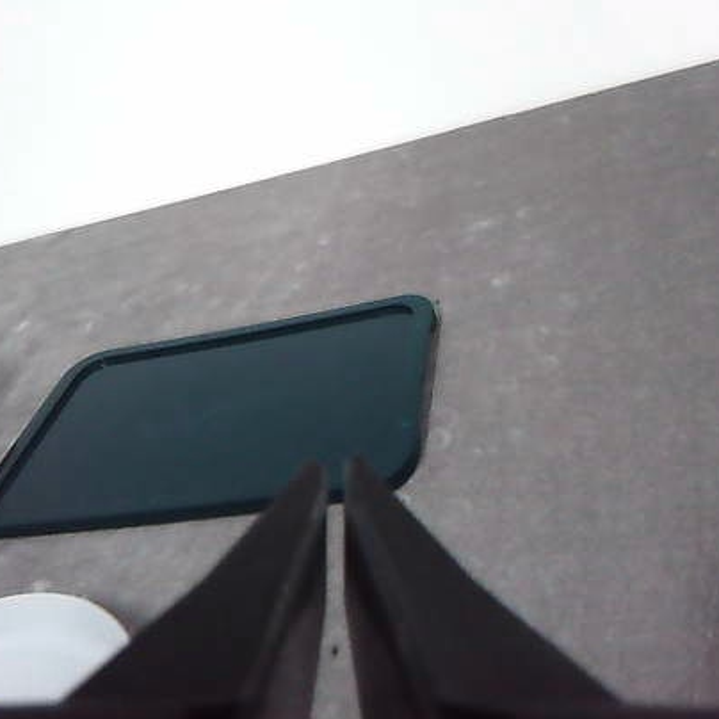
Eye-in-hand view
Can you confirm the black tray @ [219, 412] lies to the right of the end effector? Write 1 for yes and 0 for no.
0

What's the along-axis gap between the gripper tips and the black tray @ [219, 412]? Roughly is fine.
roughly 306 mm

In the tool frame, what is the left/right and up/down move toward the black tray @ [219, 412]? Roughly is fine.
left 65 mm / down 162 mm

